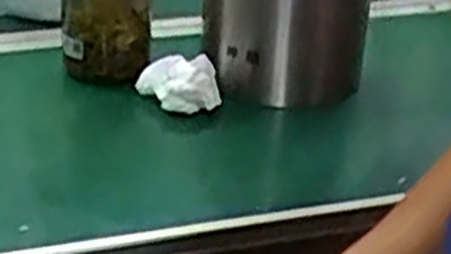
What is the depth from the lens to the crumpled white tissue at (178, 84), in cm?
68.4
